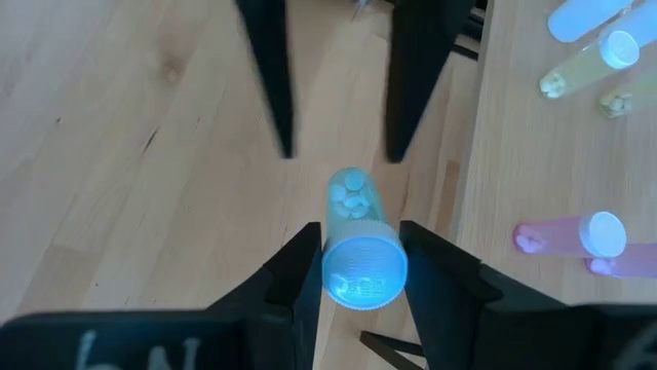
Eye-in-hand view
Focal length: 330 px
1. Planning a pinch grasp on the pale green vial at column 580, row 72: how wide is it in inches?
approximately 1.1 inches
